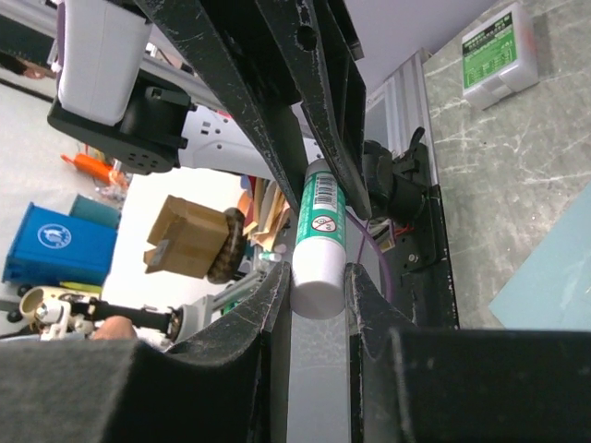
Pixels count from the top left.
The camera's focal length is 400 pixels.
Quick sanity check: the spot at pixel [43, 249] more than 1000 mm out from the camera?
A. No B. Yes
B
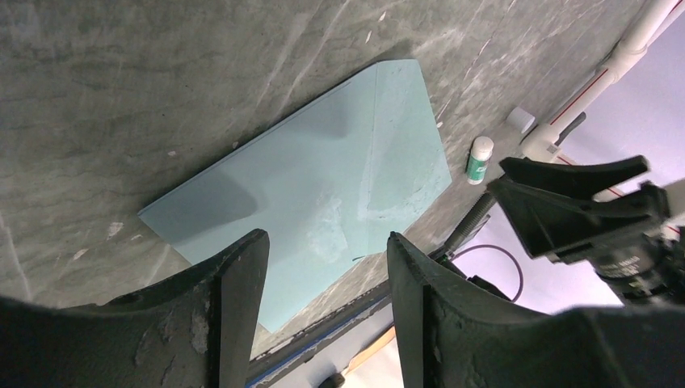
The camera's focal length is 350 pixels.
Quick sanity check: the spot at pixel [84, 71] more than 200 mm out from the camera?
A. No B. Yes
A
